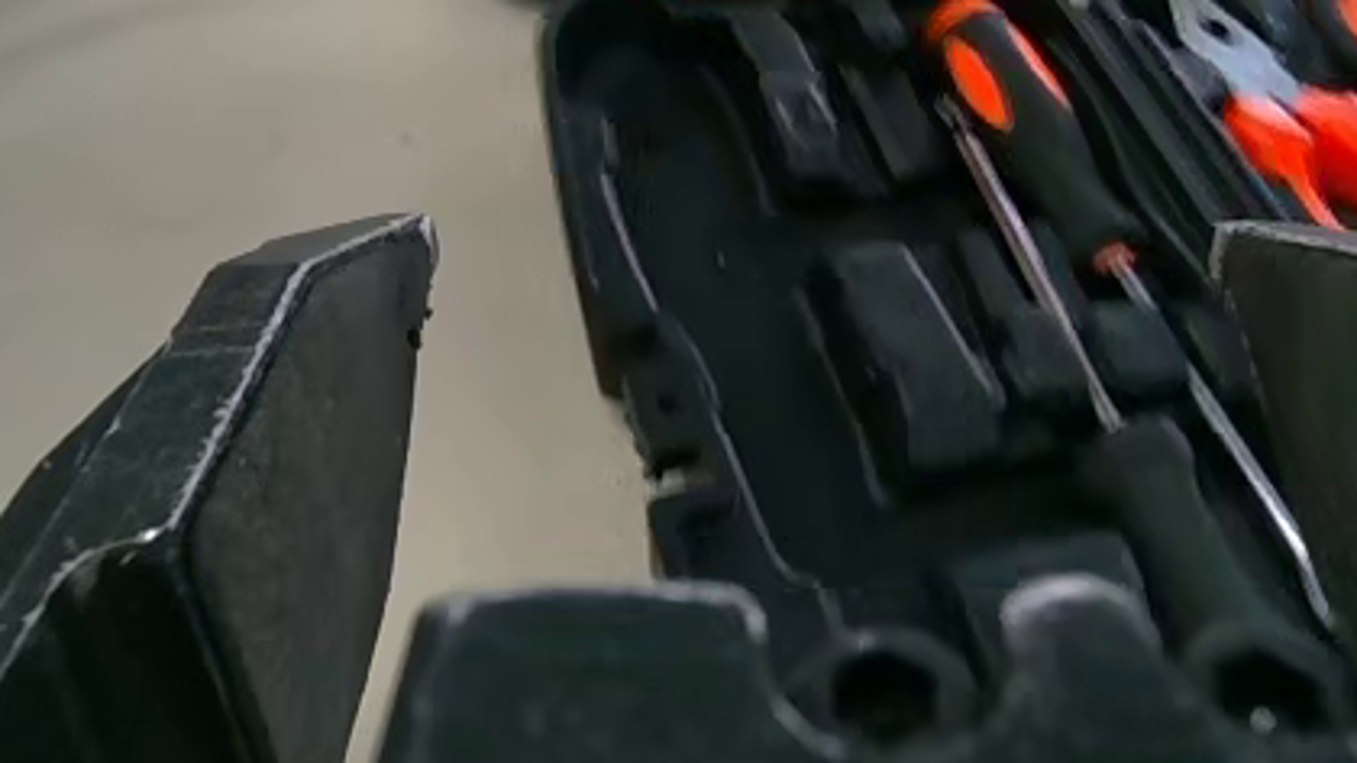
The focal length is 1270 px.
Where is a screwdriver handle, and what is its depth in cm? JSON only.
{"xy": [1006, 88], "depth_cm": 30.3}
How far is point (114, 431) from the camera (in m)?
0.063
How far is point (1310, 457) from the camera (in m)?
0.088
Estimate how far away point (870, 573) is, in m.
0.229
